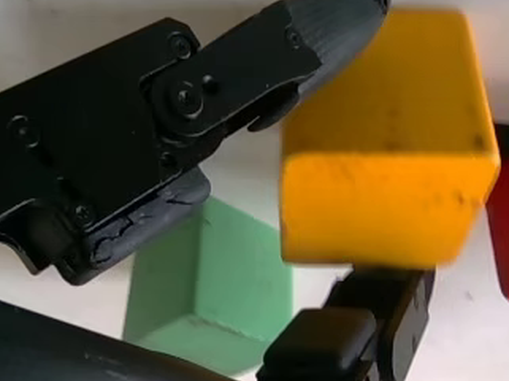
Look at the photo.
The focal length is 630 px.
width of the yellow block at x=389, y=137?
4.8 cm.
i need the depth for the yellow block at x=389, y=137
14.0 cm.
